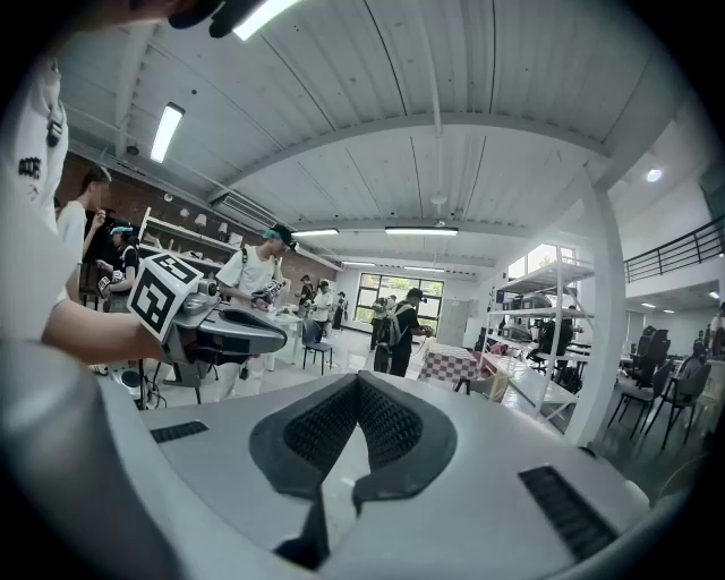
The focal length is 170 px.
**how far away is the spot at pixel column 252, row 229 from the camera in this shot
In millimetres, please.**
That's 3627 mm.

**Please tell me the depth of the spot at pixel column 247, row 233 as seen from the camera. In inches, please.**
It's about 140.5 in away.

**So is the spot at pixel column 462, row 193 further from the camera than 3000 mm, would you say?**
No

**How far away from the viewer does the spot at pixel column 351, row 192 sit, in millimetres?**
Roughly 2477 mm.

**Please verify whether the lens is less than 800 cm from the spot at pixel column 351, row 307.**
Yes

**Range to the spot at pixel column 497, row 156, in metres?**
The depth is 1.215 m.

